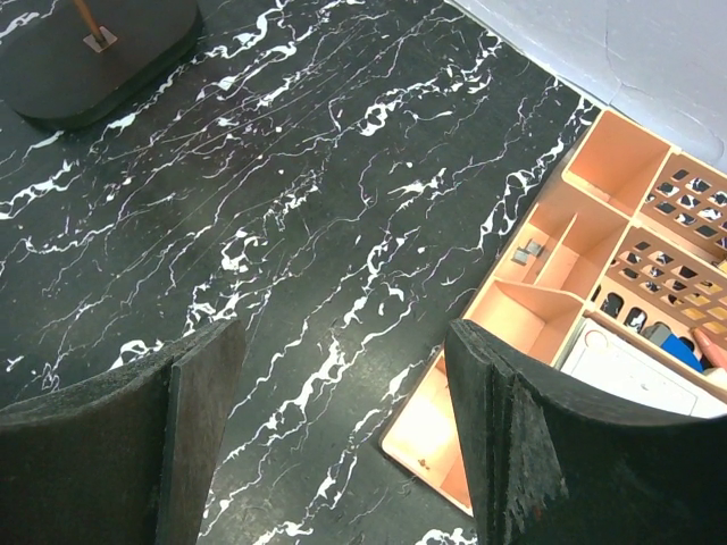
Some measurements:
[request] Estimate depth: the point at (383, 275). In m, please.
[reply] 0.408 metres
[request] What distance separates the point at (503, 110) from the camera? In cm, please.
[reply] 46.8 centimetres
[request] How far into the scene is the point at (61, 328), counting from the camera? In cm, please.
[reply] 38.1 centimetres
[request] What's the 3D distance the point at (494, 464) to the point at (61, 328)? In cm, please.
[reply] 40.3 centimetres
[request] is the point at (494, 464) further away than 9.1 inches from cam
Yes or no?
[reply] no
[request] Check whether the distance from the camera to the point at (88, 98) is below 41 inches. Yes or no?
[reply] yes
